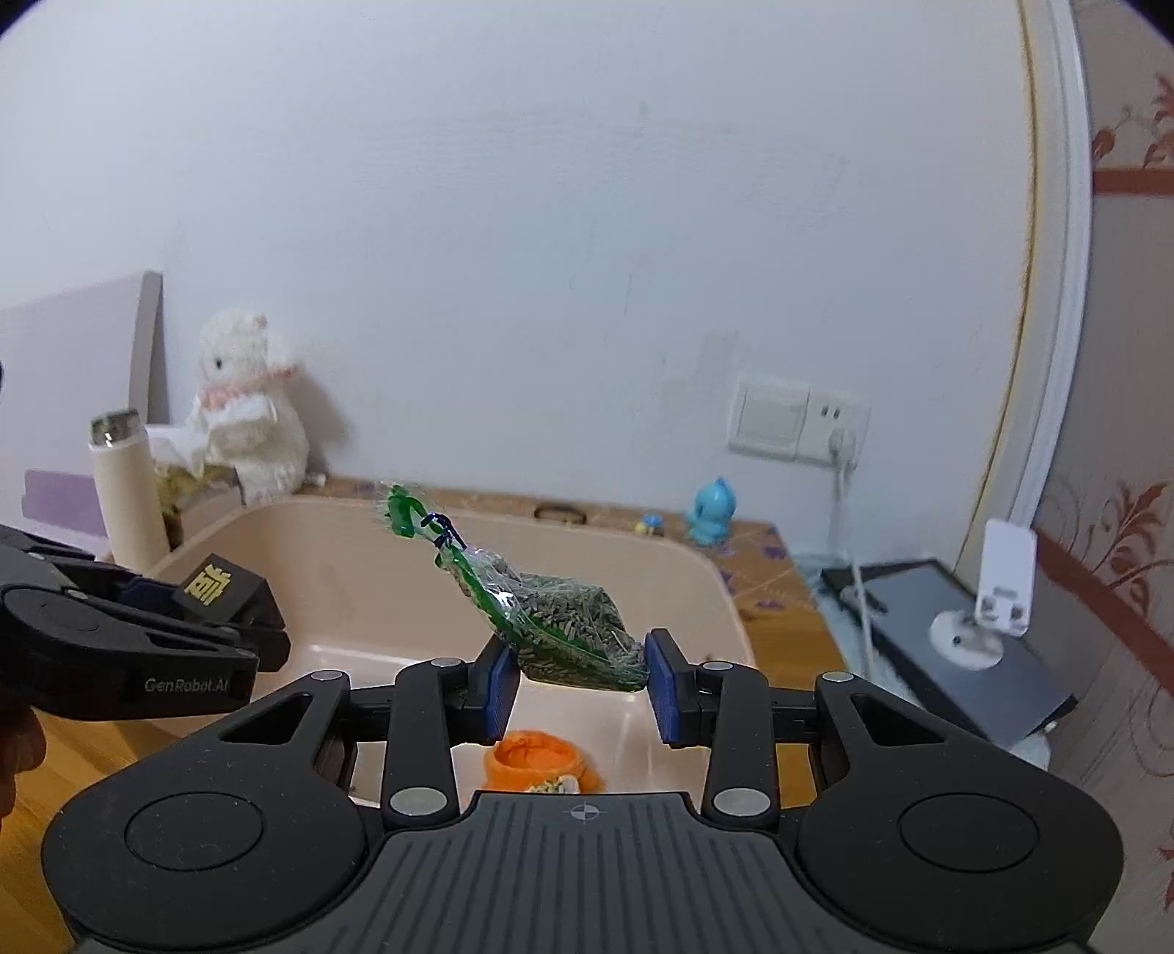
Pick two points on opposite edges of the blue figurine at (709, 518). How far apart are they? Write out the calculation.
Actual size: about 7.4 cm
Opposite edges: (697, 542), (728, 485)
Apparent size = sqrt((728 - 697)^2 + (542 - 485)^2) = 65 px
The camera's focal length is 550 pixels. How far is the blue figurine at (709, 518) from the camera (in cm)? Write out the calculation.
Distance from the camera = focal length * actual size / apparent size = 550 * 7.4 / 65 = 62.6 cm
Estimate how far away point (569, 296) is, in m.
0.581
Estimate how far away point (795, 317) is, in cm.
57.8
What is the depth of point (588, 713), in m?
0.347
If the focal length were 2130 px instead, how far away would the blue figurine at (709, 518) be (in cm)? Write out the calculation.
Distance from the camera = focal length * actual size / apparent size = 2130 * 7.4 / 65 = 242.5 cm
